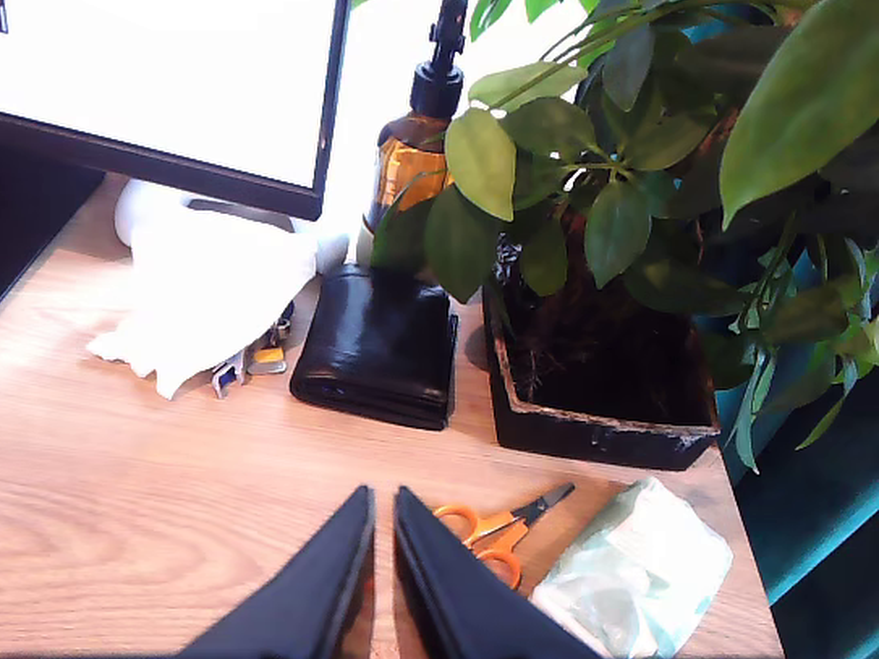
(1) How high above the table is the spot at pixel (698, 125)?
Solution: It's 21.4 centimetres up.
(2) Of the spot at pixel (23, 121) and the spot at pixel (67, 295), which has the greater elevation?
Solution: It's the spot at pixel (23, 121).
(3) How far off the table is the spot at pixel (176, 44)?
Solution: Its height is 18.5 centimetres.
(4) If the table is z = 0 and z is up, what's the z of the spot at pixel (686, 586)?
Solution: Its height is 2.0 centimetres.
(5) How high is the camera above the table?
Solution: It's 33.5 centimetres up.
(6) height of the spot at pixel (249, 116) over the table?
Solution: It's 15.9 centimetres up.
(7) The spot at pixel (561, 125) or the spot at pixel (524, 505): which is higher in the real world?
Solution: It's the spot at pixel (561, 125).
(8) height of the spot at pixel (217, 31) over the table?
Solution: Its height is 19.4 centimetres.
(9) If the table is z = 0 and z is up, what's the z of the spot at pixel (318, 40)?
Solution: It's 20.1 centimetres up.
